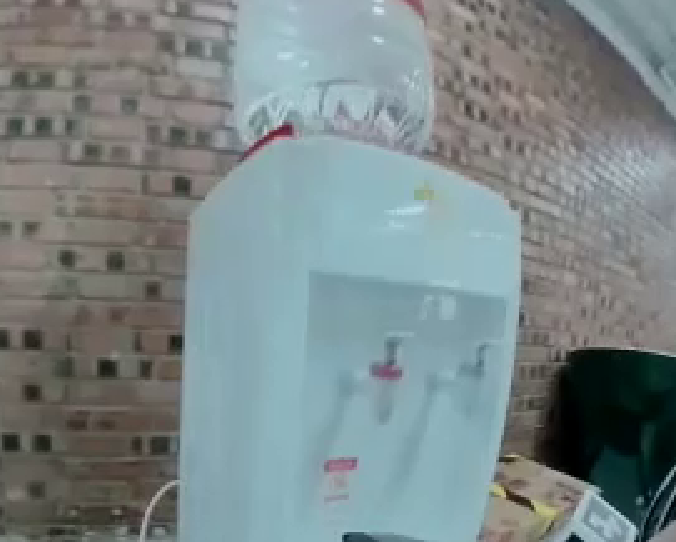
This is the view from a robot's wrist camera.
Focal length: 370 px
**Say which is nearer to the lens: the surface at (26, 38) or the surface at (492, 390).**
the surface at (492, 390)

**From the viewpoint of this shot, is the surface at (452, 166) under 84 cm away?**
no

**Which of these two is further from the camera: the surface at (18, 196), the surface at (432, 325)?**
the surface at (18, 196)

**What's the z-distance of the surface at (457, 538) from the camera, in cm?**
37.6 cm

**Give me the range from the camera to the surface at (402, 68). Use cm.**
41.5 cm

